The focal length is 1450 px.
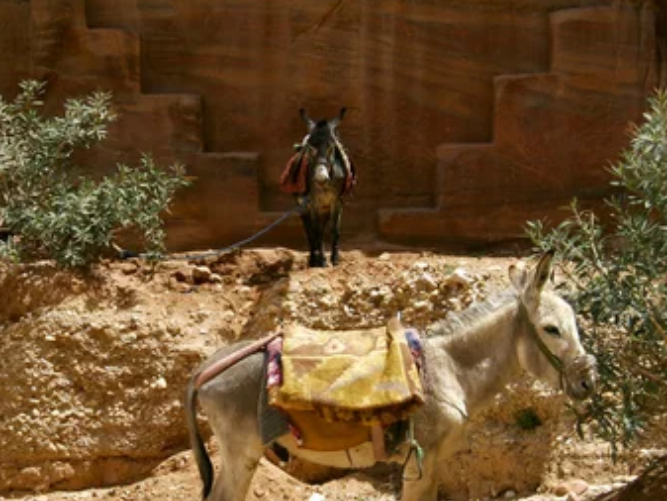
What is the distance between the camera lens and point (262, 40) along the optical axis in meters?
18.0

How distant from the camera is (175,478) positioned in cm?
1299

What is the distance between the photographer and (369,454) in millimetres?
9049

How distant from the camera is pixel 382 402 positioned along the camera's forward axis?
877 centimetres

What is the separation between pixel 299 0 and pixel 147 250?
4.60 meters

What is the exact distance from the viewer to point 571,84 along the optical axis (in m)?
17.6

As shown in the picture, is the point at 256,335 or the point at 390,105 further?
the point at 390,105

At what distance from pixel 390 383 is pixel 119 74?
9634 mm

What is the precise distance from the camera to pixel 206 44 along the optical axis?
58.9ft

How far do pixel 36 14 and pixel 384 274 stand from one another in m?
6.60

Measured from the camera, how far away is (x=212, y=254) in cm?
1515

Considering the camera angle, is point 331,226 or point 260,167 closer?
point 331,226

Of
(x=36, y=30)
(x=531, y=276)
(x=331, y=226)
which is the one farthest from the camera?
(x=36, y=30)

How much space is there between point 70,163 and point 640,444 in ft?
24.9

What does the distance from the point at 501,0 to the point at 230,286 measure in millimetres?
5866

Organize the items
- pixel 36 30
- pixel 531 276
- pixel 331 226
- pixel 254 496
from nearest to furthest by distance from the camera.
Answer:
pixel 531 276 → pixel 254 496 → pixel 331 226 → pixel 36 30

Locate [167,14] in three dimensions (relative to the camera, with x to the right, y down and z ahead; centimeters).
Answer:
(-205, -291, 1788)

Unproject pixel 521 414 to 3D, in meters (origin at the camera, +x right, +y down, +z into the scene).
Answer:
(1.60, 1.40, 12.54)

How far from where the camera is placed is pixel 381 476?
42.0ft

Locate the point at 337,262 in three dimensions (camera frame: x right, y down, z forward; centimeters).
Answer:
(4, 12, 1469)

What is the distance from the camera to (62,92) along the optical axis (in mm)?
17585

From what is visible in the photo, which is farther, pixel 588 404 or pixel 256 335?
pixel 256 335

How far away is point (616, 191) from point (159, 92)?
18.6ft
